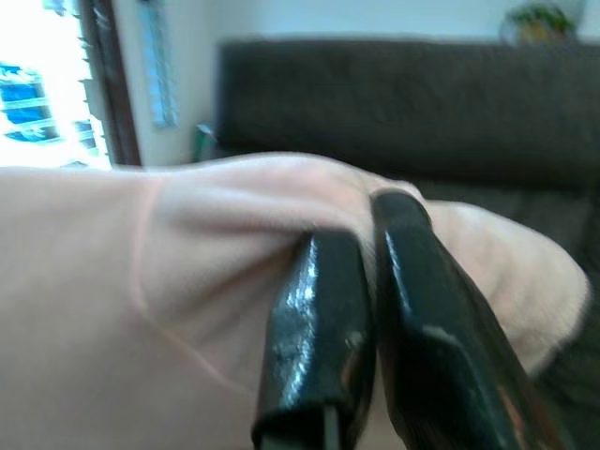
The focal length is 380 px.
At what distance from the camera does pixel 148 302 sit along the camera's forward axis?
0.086 m

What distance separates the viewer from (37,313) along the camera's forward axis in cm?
9.5

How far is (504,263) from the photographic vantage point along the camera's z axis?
9.0cm

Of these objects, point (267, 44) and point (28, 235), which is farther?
point (267, 44)

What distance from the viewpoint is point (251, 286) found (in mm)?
83

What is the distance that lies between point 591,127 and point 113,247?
625 mm

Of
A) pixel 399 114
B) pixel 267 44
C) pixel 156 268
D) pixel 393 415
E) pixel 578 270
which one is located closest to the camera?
pixel 393 415

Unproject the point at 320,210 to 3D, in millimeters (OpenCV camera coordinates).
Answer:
(4, -1, 80)

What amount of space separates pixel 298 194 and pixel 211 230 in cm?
2.1

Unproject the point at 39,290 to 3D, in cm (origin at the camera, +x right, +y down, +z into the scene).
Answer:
(-6.8, 1.9, 9.7)

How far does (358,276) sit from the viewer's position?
6.3cm

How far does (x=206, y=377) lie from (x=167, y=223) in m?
0.037

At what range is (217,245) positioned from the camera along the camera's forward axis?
8.1cm

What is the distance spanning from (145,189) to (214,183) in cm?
2.4

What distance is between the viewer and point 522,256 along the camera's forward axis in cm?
9.2

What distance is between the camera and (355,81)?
0.594 m

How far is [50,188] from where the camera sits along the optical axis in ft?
0.368

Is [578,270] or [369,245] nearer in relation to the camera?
[369,245]

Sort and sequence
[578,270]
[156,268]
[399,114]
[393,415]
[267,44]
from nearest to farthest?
[393,415], [156,268], [578,270], [399,114], [267,44]

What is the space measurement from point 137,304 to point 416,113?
55.6 cm

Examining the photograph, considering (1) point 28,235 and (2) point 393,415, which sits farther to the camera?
(1) point 28,235

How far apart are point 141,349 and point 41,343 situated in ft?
0.089

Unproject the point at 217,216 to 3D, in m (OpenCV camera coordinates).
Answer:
(-0.018, 0.000, 0.082)
